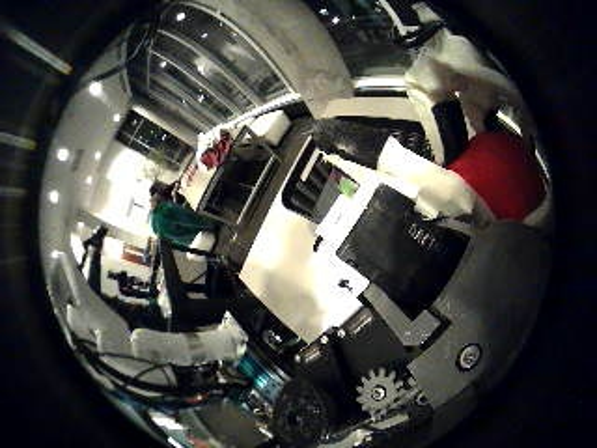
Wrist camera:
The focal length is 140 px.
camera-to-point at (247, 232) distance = 160 centimeters
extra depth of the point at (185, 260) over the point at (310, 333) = 195 centimeters
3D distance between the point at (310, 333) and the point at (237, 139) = 148 centimeters
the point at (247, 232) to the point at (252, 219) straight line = 17 centimeters
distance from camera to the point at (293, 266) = 41 centimeters
